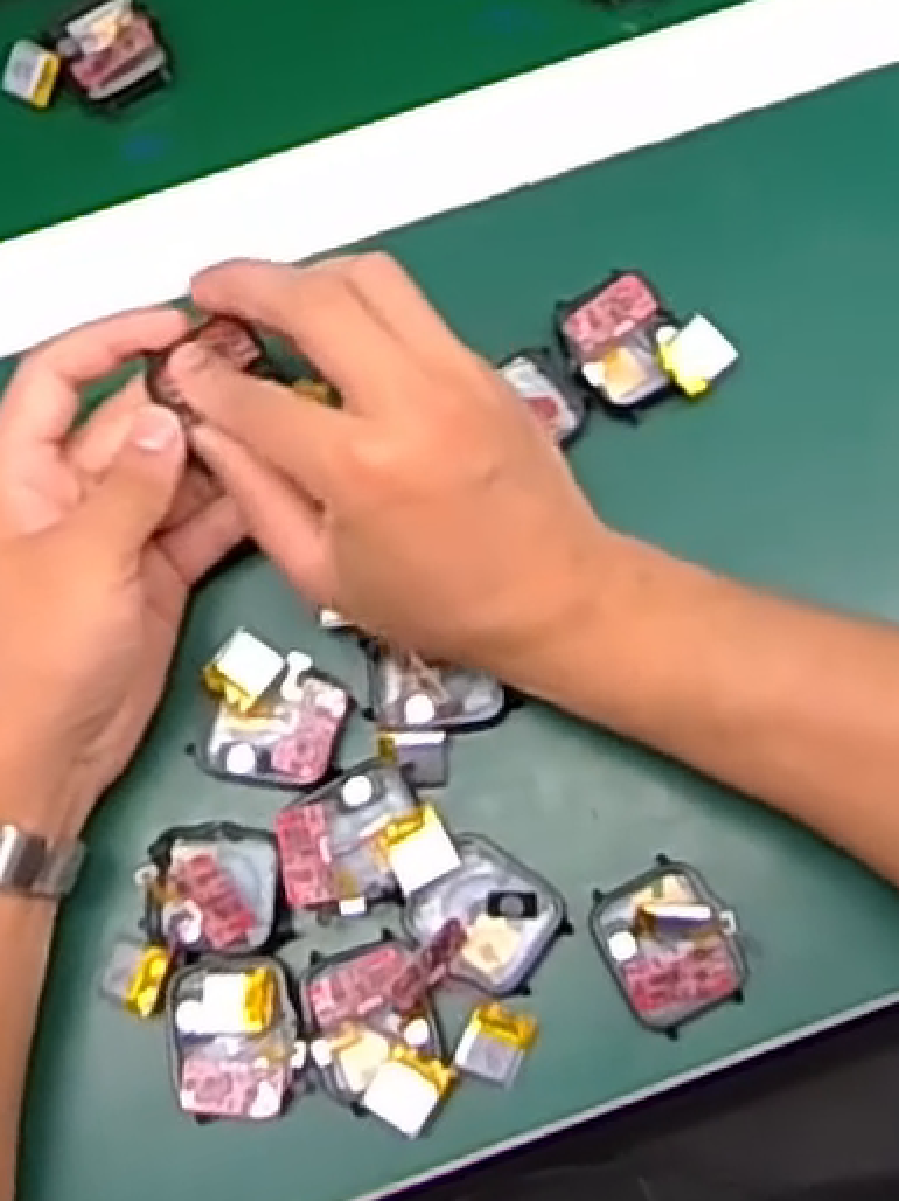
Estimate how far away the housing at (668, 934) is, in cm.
47.3
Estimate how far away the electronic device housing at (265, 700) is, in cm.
49.1
